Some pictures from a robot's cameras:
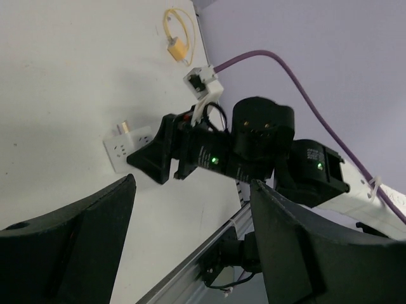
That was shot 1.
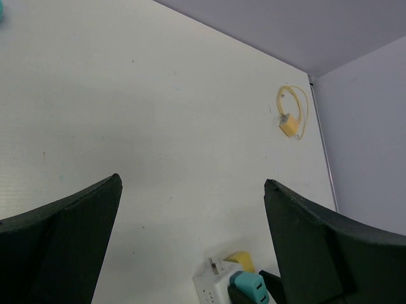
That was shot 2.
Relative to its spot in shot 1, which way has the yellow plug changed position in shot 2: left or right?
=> right
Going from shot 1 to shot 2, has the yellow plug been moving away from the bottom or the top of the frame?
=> the top
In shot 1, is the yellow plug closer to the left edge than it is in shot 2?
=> yes
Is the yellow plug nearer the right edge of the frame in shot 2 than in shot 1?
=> yes
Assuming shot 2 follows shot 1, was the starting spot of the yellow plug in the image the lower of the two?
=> no
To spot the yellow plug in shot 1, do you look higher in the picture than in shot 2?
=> yes
